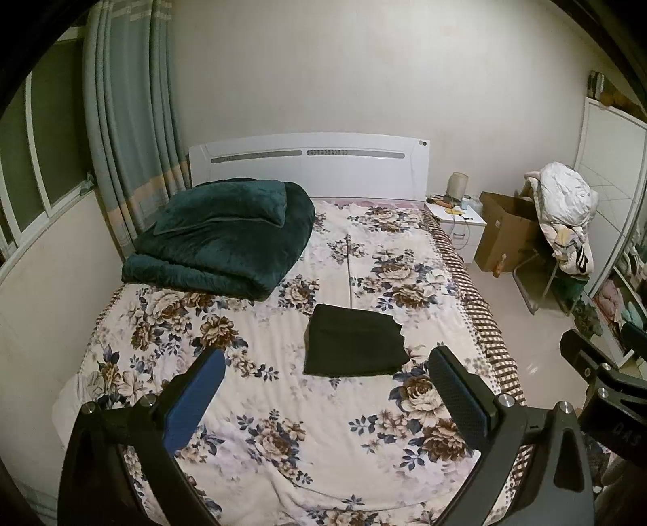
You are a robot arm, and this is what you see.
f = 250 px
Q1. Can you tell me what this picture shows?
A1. It shows a bedroom seen from above a bed with a flower-patterned sheet, with black robot gripper parts reaching in at the bottom and right.

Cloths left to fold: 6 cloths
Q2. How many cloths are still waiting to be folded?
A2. There are 6 cloths left to fold.

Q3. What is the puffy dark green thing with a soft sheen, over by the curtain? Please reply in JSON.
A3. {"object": "folded blanket"}

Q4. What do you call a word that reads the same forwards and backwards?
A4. A palindrome

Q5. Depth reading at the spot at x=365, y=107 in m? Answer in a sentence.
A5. The camera is 1.4 m from the spot at x=365, y=107.

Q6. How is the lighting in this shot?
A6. Fairly even indoor light

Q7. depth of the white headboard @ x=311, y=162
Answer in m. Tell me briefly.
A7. 1.6 m, roughly.

